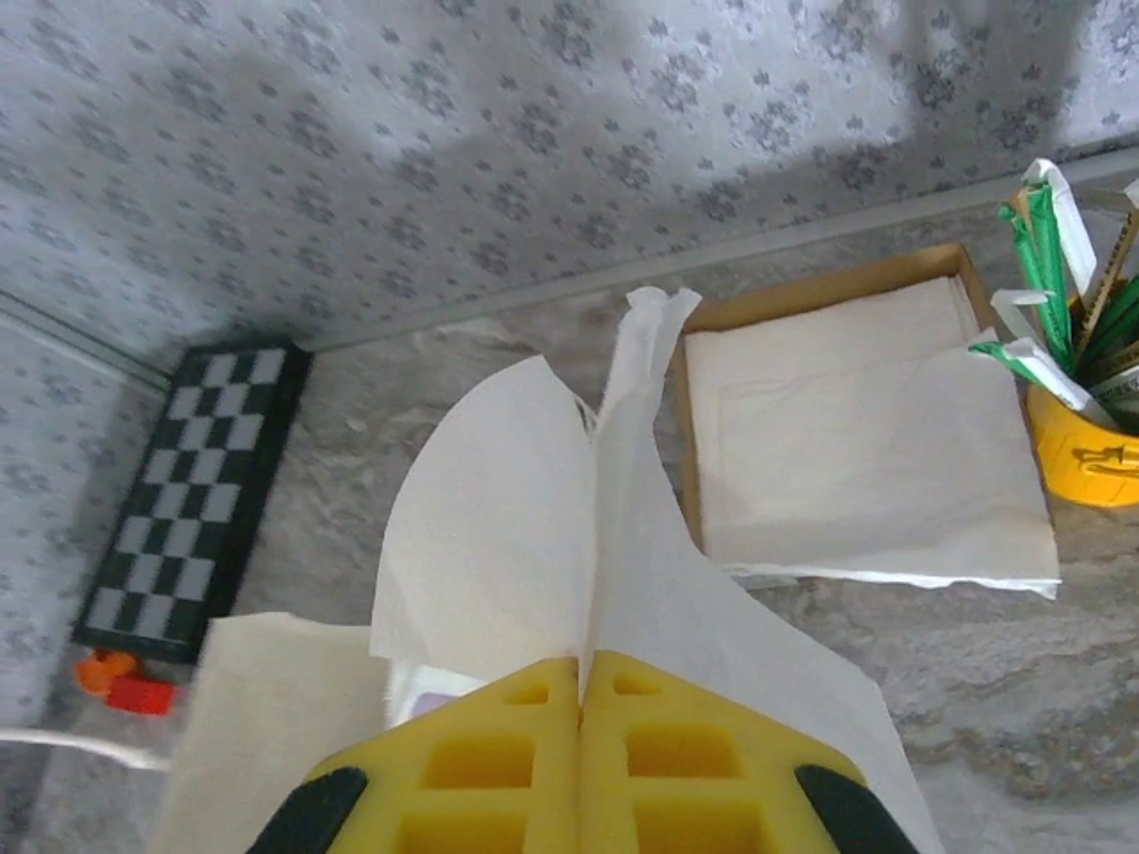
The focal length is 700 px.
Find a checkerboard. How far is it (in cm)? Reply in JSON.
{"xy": [187, 497], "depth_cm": 74.2}
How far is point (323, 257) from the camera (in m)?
0.710
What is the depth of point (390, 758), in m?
0.065
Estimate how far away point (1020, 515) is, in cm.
39.9
